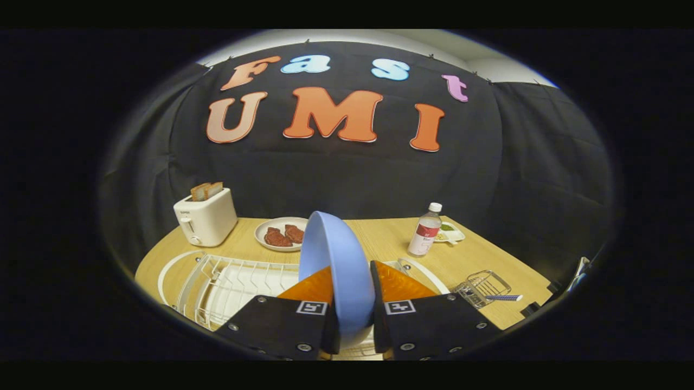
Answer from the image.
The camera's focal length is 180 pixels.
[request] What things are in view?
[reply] A toaster with bread, a plate of food, a blue bowl held by a gripper, a bottle, a dish rack and a wire basket are on or above a wooden table, with letters on a black curtain behind.
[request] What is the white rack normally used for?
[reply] Drying dishes
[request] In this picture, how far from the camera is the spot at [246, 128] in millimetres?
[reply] 525 mm.
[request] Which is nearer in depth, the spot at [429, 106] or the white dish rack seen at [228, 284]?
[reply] The white dish rack seen at [228, 284].
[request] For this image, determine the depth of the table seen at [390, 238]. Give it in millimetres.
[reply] 539 mm.
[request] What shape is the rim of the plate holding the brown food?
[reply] Round
